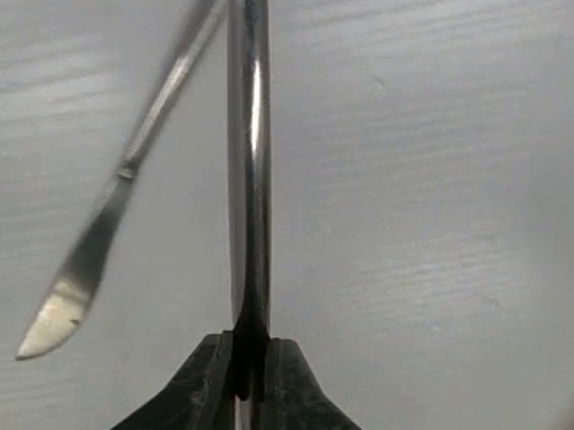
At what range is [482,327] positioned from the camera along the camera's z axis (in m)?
0.27

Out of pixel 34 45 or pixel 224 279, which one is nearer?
pixel 34 45

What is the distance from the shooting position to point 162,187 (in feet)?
0.79

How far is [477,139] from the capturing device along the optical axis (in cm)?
25.6

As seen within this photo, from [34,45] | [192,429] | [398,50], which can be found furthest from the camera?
[398,50]

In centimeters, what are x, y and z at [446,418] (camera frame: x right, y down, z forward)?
(6.5, 8.3, 27.8)

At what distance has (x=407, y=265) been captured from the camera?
262 mm

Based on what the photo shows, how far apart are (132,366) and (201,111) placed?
9.6 cm

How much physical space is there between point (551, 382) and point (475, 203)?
0.09 metres

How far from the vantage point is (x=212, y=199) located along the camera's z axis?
24.4 cm

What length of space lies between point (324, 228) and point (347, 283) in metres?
0.02

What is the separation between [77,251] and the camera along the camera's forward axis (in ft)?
0.79

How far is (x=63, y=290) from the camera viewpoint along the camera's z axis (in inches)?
9.49

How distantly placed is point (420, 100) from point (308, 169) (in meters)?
0.05

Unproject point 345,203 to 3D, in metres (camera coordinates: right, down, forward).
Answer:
(0.021, -0.004, 0.253)

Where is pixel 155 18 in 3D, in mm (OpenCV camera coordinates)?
(-42, -63, 229)

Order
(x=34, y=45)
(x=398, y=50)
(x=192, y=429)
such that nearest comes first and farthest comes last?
1. (x=192, y=429)
2. (x=34, y=45)
3. (x=398, y=50)

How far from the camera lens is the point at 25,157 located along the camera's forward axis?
0.23m

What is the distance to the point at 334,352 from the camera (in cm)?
26.3

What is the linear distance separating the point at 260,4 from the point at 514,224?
0.12m

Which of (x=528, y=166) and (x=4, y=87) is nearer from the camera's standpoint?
(x=4, y=87)

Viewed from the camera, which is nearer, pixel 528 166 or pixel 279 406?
pixel 279 406

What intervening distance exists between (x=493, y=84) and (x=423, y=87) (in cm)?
2.6
